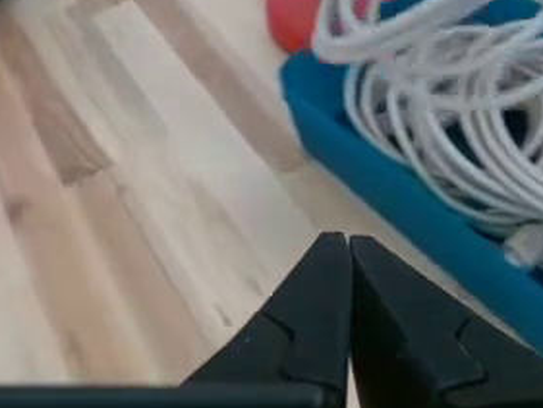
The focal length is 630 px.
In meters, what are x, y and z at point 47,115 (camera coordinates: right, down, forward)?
(-0.182, -0.073, 0.512)

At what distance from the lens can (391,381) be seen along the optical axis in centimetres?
7.5

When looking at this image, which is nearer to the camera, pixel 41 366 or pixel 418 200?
pixel 418 200

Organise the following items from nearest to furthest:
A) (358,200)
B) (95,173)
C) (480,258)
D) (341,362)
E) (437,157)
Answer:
(341,362) → (480,258) → (437,157) → (358,200) → (95,173)

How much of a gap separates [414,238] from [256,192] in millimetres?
116

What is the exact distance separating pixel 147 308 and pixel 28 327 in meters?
0.075

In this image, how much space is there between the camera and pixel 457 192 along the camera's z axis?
1.230ft

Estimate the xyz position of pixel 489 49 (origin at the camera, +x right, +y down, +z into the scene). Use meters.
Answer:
(0.140, -0.099, 0.390)

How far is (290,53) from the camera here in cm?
52.1

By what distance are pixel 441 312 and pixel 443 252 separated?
0.310 m

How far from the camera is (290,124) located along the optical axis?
1.570 ft

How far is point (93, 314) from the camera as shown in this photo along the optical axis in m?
0.402

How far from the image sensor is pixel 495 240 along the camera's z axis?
0.386 meters

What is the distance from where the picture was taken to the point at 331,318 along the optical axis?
7.4cm

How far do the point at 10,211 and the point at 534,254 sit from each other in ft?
1.155

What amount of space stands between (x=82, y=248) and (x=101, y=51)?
0.208 m

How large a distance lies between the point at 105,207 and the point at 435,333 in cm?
40.5

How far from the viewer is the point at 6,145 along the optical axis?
49.5 cm

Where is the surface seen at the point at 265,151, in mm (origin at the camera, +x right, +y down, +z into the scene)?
(-4, -39, 465)

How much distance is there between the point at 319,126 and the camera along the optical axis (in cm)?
40.6

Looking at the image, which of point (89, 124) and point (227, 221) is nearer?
point (227, 221)

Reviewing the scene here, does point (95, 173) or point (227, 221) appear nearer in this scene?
point (227, 221)

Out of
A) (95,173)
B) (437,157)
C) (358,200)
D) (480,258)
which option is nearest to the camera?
(480,258)
